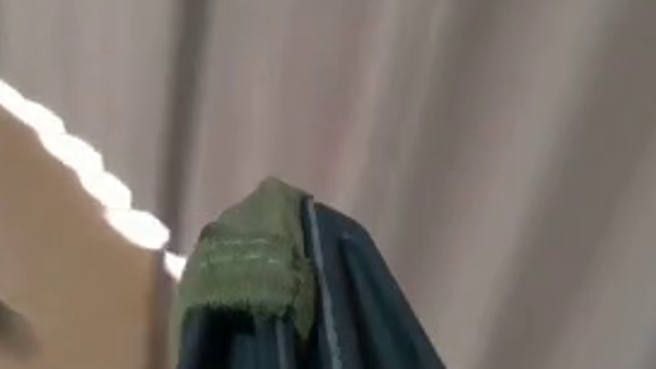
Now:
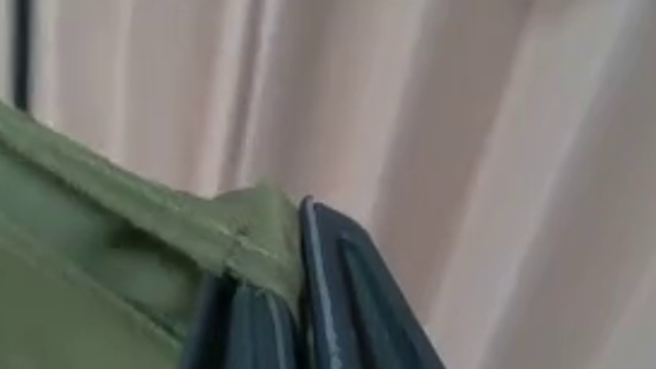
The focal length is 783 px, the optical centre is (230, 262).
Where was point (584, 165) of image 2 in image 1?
out of view
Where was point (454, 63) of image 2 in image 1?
[634, 60]
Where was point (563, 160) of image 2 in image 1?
out of view
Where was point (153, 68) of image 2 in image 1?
[307, 57]
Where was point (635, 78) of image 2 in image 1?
out of view
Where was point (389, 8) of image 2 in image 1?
[565, 1]
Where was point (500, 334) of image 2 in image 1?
out of view
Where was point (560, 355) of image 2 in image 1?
out of view
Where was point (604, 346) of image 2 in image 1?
out of view
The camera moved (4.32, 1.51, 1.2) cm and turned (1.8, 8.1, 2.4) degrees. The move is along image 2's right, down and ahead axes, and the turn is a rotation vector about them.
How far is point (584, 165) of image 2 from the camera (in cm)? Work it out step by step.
In image 1: out of view, so can't triangulate
Estimated depth ~ 71.6 cm
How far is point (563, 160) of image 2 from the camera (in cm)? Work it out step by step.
In image 1: out of view, so can't triangulate
Estimated depth ~ 72.5 cm
